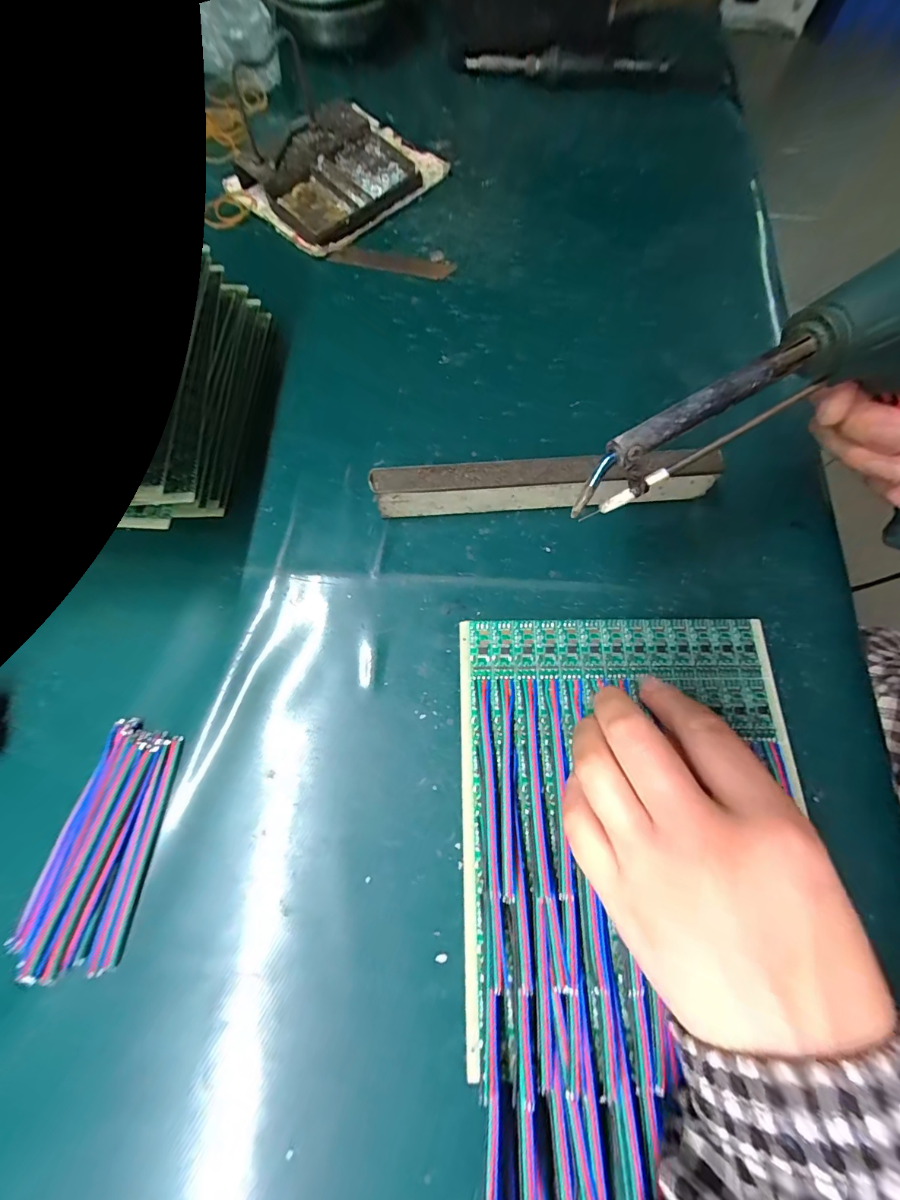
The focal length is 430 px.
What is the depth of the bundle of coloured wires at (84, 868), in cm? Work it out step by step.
Endpoints: (165, 733), (45, 985)
Physical span ≈ 13.1 cm
Span in pixels = √((165 - 45)² + (985 - 733)²) = 279 px
Distance from the camera = focal length × physical span / span in pixels = 430 × 13.1 / 279 = 20.2 cm
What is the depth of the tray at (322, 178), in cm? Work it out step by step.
Endpoints: (223, 185), (449, 162)
Physical span ≈ 18.3 cm
Span in pixels = √((449 - 223)² + (185 - 162)²) = 227 px
Distance from the camera = focal length × physical span / span in pixels = 430 × 18.3 / 227 = 34.7 cm
